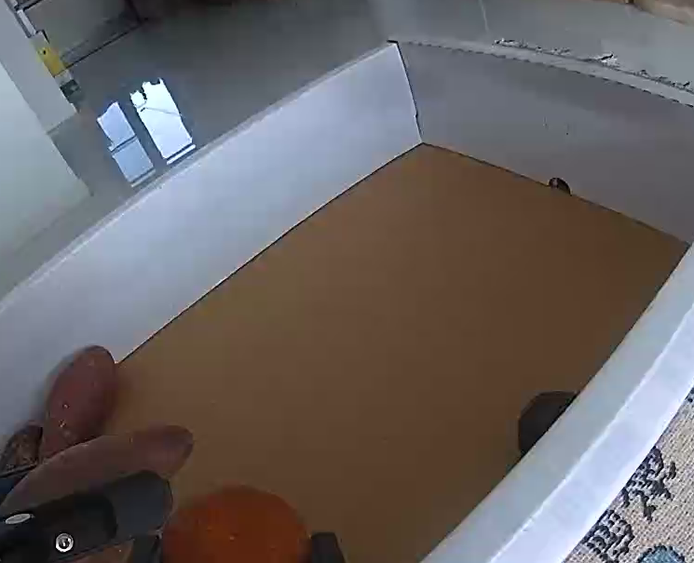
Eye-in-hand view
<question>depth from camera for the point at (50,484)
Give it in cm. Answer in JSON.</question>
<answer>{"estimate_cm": 16.0}</answer>
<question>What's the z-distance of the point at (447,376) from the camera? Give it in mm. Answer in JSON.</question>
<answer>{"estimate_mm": 303}</answer>
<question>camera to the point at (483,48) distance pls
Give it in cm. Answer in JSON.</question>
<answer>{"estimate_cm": 39.1}</answer>
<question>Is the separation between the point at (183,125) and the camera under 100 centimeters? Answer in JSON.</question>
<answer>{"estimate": false}</answer>
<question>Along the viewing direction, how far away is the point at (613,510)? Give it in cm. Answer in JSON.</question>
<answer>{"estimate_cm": 23.0}</answer>
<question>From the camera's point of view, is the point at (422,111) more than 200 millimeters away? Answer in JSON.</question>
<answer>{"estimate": true}</answer>
